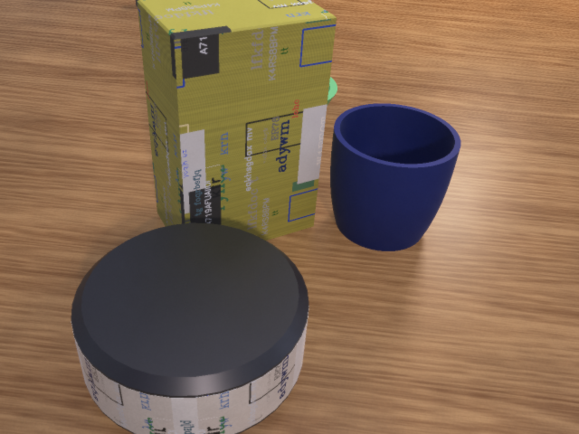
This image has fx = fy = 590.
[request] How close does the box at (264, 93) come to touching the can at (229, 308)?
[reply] Around 0.9 cm
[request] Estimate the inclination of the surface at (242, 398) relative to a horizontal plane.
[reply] Around 90 deg
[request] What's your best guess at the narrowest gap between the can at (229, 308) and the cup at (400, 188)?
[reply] Around 5.1 cm
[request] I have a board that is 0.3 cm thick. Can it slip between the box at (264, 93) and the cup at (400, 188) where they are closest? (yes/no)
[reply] Yes
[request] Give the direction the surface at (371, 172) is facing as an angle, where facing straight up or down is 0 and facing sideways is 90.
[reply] Around 90 deg
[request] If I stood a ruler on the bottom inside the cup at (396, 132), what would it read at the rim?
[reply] Around 5.1 cm
